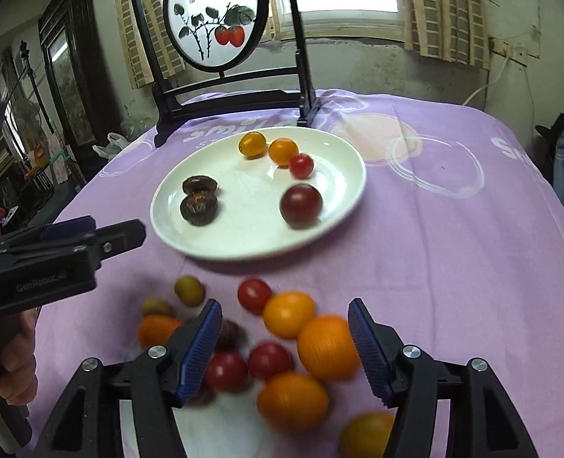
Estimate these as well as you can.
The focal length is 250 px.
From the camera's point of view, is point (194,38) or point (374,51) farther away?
point (374,51)
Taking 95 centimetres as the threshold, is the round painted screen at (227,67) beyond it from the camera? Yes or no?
no
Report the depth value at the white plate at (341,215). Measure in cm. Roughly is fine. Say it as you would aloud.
twenty-one centimetres
